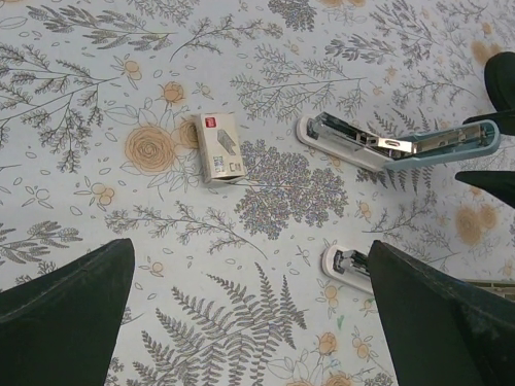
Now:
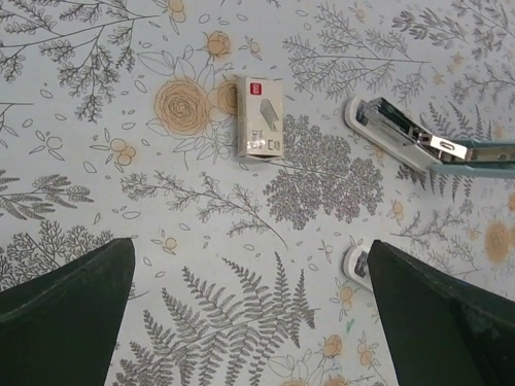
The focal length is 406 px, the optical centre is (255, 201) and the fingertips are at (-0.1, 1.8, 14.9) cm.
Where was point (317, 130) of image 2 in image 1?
[275, 150]
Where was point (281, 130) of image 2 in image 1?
[240, 153]
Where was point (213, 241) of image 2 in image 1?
[196, 260]
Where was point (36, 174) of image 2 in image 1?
[30, 223]
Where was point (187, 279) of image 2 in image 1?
[178, 297]
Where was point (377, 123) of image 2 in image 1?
[327, 135]
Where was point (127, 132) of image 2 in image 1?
[104, 176]
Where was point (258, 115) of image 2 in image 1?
[216, 144]
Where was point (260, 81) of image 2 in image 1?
[213, 116]
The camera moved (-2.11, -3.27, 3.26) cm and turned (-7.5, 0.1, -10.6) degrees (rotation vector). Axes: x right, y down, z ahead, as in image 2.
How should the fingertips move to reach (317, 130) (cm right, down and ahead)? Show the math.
In image 1: (275, 150)
Lens distortion: small
Corrected for the turn = (275, 150) rotated by (7.5, -0.1, 10.6) degrees = (289, 100)
Parallax in y = 100 - 130 = -30 px
Pixels from centre = 100 - 201 = -101 px
Depth = (focal length * move down - pixels from centre * move ahead) / parallax = (406 * (-3.27) - (-101) * 3.26) / (-30) = (-1327.62 - (-329.26)) / (-30) = -998.36 / (-30) = 33.3 cm
Right of the camera = (x - centre x) * depth / focal length = (317 - 255) * 33.3 / 406 = 5.1 cm
Down from the camera = (y - centre y) * depth / focal length = (130 - 201) * 33.3 / 406 = -5.8 cm
Offset = (right, down, depth) - fingertips = (5.1, -5.8, 33.3) - (-0.1, 1.8, 14.9) = (5.2, -7.6, 18.4) cm
If I closed now, would that point be between the fingertips? no
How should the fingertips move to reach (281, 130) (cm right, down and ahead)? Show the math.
In image 1: (240, 153)
Lens distortion: small
Corrected for the turn = (240, 153) rotated by (7.5, -0.1, 10.6) degrees = (253, 96)
Parallax in y = 96 - 130 = -34 px
Pixels from centre = 96 - 201 = -105 px
Depth = (focal length * move down - pixels from centre * move ahead) / parallax = (406 * (-3.27) - (-105) * 3.26) / (-34) = (-1327.62 - (-342.3)) / (-34) = -985.32 / (-34) = 29.0 cm
Right of the camera = (x - centre x) * depth / focal length = (281 - 255) * 29.0 / 406 = 1.9 cm
Down from the camera = (y - centre y) * depth / focal length = (130 - 201) * 29.0 / 406 = -5.1 cm
Offset = (right, down, depth) - fingertips = (1.9, -5.1, 29.0) - (-0.1, 1.8, 14.9) = (2.0, -6.9, 14.1) cm
If I closed now, would that point be between the fingertips? no
